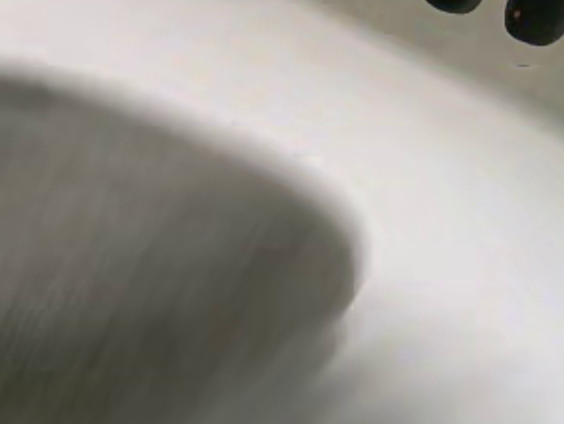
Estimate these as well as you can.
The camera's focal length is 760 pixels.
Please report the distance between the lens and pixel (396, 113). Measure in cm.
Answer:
60.2
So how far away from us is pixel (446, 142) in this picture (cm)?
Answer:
58.2
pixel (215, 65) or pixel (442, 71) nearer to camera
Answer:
pixel (215, 65)
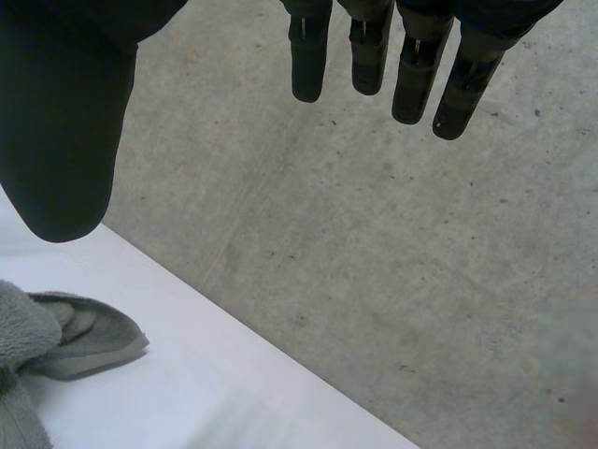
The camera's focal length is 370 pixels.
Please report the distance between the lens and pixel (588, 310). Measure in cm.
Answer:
58.6
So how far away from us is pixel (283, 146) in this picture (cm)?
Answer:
71.1
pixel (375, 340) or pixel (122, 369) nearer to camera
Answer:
pixel (122, 369)
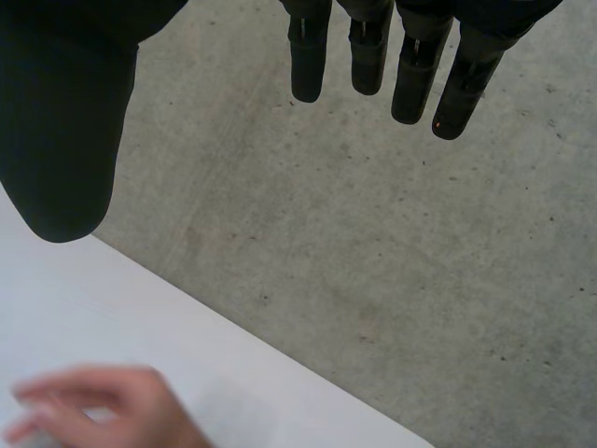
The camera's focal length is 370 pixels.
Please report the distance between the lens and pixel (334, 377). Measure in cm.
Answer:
71.1
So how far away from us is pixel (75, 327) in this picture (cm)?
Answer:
51.7
